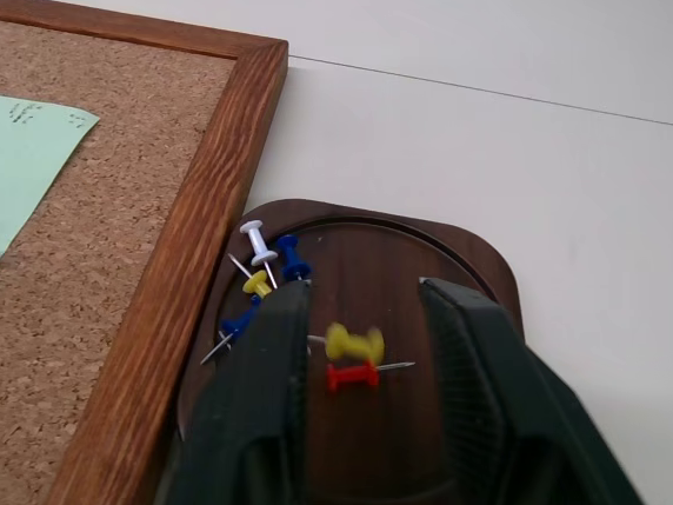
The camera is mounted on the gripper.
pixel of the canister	No canister in this image.
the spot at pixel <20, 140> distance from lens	0.148 m.
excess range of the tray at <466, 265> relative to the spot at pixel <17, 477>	0.053 m.
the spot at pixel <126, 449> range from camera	0.099 m.
